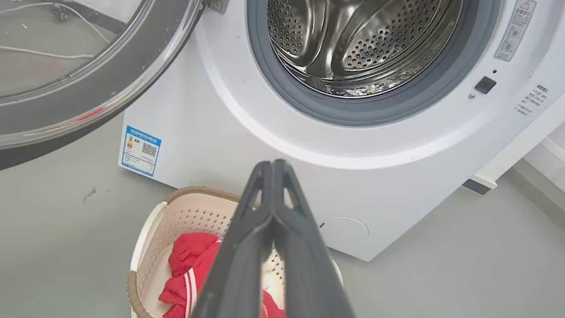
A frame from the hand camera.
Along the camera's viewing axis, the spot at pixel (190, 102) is 51.4 centimeters out.
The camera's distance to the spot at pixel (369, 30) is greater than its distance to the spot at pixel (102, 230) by 22.5 centimeters.
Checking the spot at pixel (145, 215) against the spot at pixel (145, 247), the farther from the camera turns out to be the spot at pixel (145, 215).
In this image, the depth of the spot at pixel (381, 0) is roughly 73.8 centimeters.
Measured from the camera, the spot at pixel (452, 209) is 112.0 centimeters away.
